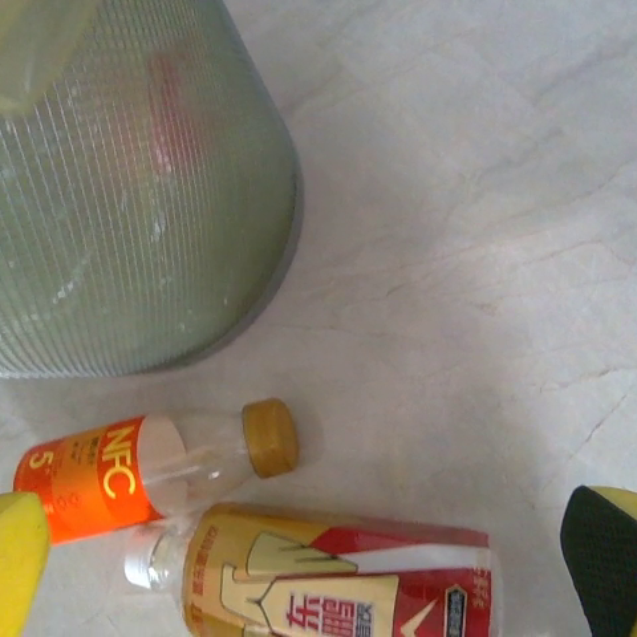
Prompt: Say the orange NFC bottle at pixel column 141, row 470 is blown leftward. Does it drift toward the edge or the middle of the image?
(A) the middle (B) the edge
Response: B

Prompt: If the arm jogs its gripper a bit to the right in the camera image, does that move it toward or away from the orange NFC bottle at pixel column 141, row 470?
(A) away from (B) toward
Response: A

